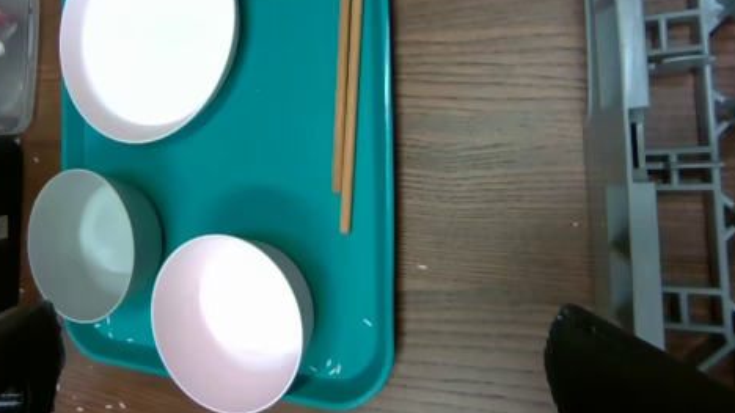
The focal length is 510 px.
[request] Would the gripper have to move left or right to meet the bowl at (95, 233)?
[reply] Aligning the TCP with the bowl at (95, 233) requires a shift to the left.
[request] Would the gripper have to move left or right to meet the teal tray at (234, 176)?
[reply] Aligning the TCP with the teal tray at (234, 176) requires a shift to the left.
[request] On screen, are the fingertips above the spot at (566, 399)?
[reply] Yes.
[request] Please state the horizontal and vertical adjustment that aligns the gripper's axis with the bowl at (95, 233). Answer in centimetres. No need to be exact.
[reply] Aligning the claw with the bowl at (95, 233) in the gripper's own frame takes 19 cm to the left and 19 cm down.
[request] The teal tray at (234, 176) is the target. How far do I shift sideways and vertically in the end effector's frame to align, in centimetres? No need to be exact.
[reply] The alignment correction needed for the teal tray at (234, 176) in the gripper frame is 5 cm to the left and 12 cm down.
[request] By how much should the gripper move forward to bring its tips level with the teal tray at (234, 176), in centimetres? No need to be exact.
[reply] The forward distance from the fingertips along the gripper's axis to the teal tray at (234, 176) is 28 cm.
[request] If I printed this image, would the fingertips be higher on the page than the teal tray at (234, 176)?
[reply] No.
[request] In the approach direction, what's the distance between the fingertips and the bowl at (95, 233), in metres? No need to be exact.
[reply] Depth-wise, along the approach, the bowl at (95, 233) lies in front of the fingers by 0.30 m.
